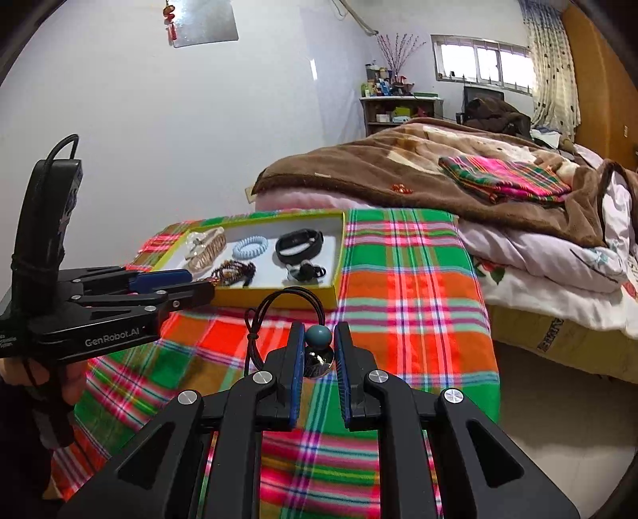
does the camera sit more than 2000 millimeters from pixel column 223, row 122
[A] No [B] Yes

A

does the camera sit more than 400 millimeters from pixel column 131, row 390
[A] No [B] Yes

A

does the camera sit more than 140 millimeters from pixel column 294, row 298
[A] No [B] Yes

B

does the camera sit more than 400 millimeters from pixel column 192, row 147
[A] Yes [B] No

A

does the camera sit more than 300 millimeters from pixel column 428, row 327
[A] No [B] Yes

A

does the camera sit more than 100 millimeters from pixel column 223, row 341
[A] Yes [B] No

A

